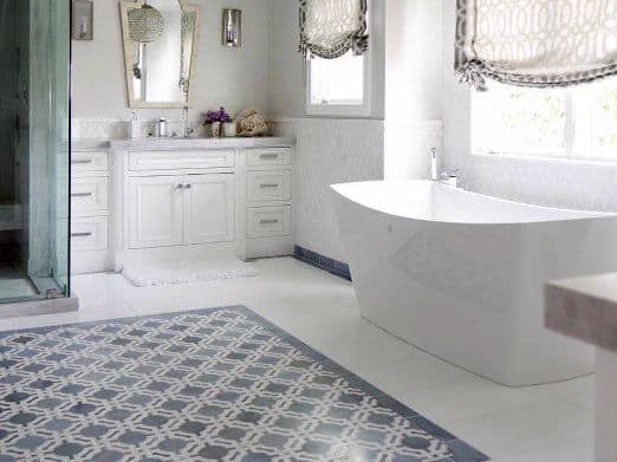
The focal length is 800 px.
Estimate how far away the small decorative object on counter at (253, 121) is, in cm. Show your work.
Opposite edges: (233, 121), (267, 121)
Physical span ≈ 27.8 cm
Span in pixels = 267 - 233 = 34 px
Depth = focal length · physical span / span in pixels = 800 · 27.8 / 34 = 654.1 cm
